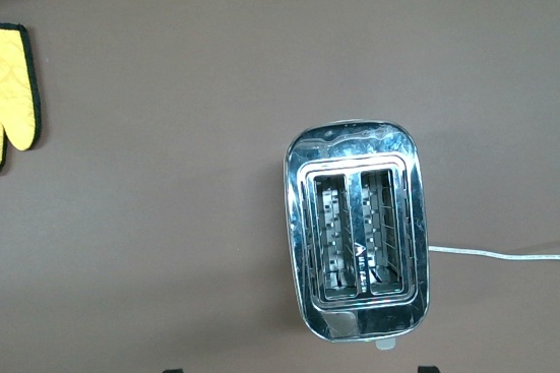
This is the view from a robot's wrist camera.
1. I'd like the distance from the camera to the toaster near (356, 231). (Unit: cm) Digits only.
44
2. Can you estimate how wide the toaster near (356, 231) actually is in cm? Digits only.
15
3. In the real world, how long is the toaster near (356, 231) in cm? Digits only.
24
